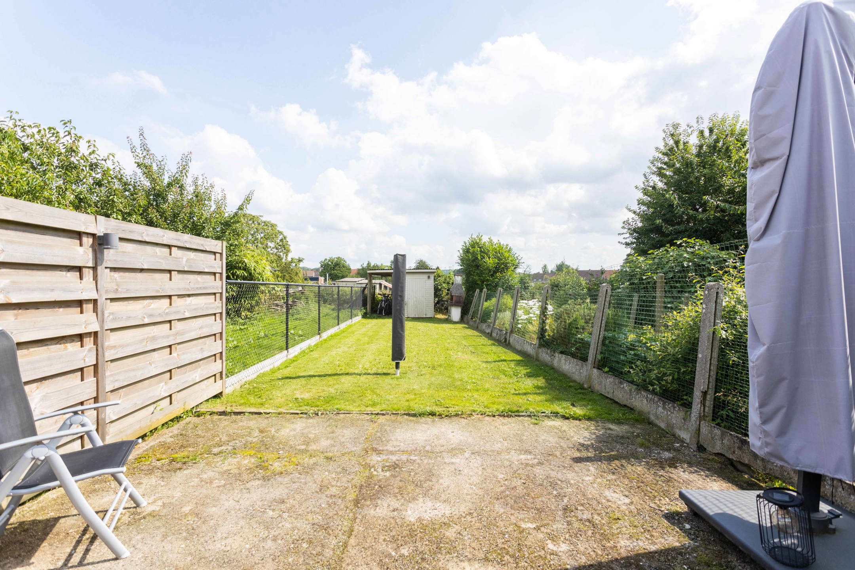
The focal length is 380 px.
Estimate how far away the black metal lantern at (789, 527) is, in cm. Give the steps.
Endpoints: (779, 487), (790, 566)
True size ≈ 34.5 cm
Size in the image = √((790 − 779)² + (566 − 487)²) = 80 px
Distance = focal length × true size ÷ size in the image = 380 × 34.5 ÷ 80 = 163.9 cm
